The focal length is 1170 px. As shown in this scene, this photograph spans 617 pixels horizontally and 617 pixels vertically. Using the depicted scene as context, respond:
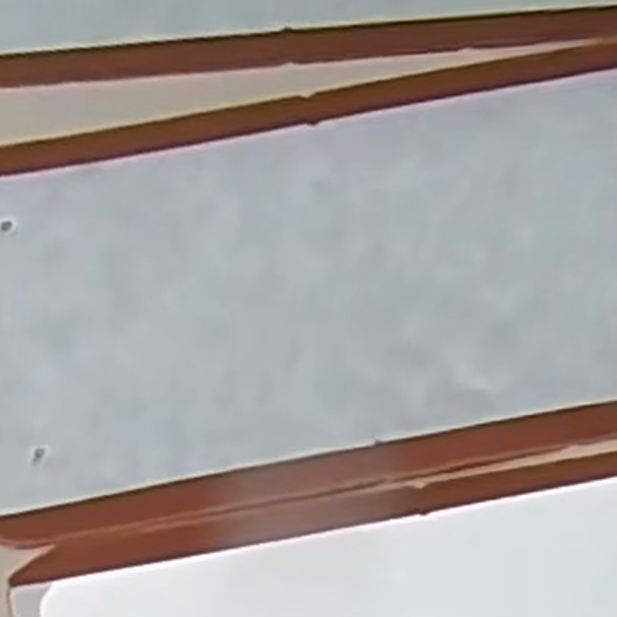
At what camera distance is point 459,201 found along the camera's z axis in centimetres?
37.8

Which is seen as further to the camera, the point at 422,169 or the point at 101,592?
the point at 422,169

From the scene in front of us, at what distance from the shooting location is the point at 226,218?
379mm

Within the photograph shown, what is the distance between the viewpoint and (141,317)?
0.37 m

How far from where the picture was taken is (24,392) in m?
0.36

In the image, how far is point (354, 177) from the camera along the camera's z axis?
38.0cm

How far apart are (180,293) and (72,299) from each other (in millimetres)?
34

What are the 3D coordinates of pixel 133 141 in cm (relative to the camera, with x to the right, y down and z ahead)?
(-5.7, -5.3, 39.4)

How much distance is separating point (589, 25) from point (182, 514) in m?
0.21

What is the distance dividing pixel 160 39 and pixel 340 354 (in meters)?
0.12

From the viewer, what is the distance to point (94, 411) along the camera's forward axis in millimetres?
361

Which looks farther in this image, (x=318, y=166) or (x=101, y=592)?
(x=318, y=166)

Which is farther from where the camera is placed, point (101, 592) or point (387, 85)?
point (387, 85)

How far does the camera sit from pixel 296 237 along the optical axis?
1.235 ft

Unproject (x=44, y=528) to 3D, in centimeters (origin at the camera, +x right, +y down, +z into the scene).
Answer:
(-8.0, 6.6, 34.9)

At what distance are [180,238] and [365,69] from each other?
0.08 metres

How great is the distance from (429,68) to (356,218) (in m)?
0.06

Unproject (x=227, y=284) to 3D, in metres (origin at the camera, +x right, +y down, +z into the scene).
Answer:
(-0.025, -0.007, 0.373)

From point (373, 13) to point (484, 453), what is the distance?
0.15m

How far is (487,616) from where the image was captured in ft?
1.11

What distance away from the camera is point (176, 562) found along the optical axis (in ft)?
1.14
